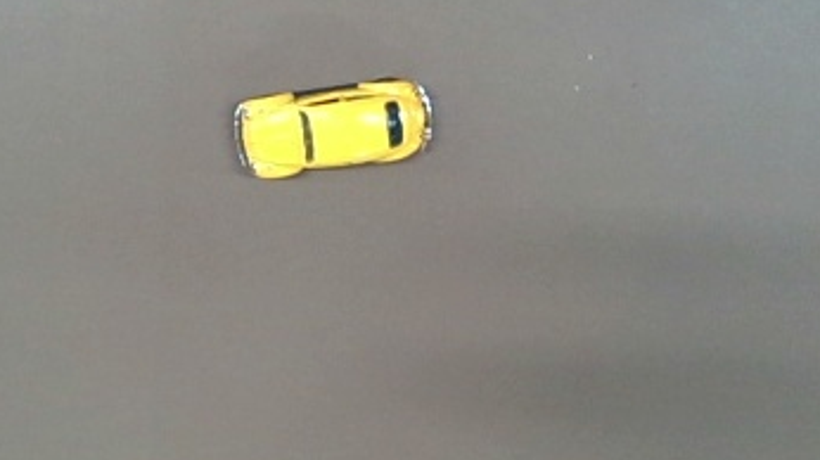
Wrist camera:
Q1. For a 3 cm opening, is the car @ (335, 129) narrow enough?
A1. No.

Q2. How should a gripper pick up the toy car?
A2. Grip it gently across its two long sides and lift straight up so it doesn't roll away.

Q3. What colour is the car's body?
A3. Yellow

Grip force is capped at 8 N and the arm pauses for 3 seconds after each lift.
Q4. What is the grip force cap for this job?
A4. 8 N

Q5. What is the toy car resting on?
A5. A plain grey surface

